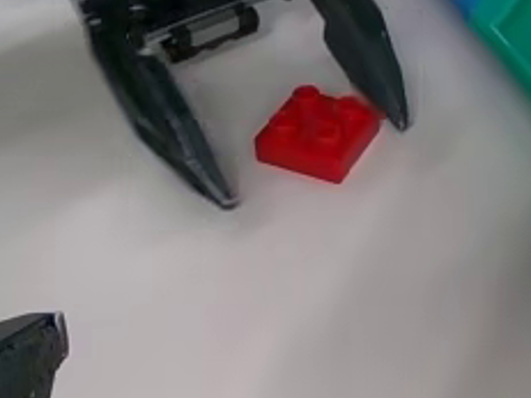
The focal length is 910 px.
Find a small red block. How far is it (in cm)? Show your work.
Pixel: (316, 139)
Opposite edges: (271, 119), (366, 146)
Apparent size = √((366 - 271)² + (146 - 119)²) = 99 px
Actual size ≈ 3.2 cm
Distance from the camera = focal length · actual size / apparent size = 910 · 3.2 / 99 = 29.4 cm
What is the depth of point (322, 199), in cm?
29.0
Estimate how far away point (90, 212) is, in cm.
29.4
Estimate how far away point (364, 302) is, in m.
0.263
